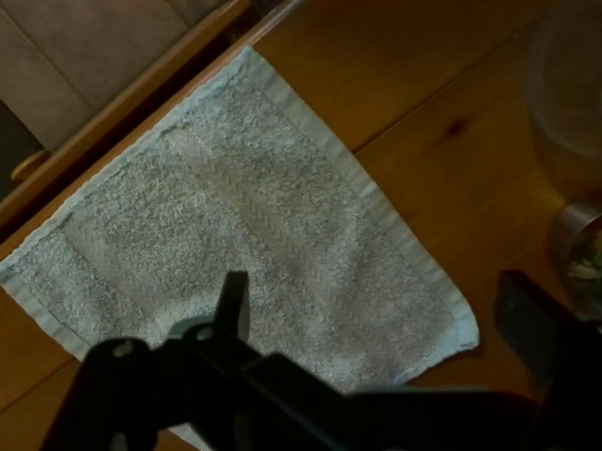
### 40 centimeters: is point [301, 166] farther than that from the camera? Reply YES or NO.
NO.

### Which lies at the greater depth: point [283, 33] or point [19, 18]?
Point [19, 18].

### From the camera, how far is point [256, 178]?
26.9 centimeters.

